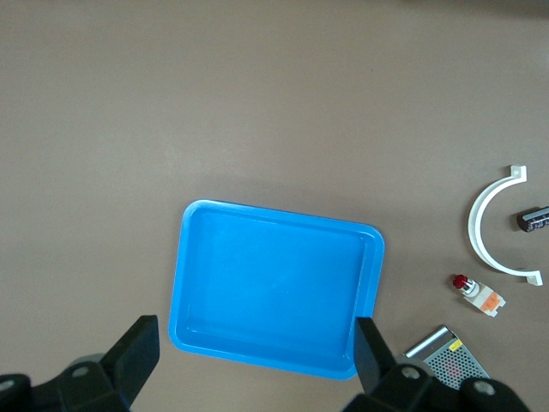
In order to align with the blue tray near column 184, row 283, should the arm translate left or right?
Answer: left
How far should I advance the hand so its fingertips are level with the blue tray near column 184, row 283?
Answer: It's 393 mm.
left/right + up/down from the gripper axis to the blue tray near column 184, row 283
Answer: Move 147 mm left and 98 mm down.
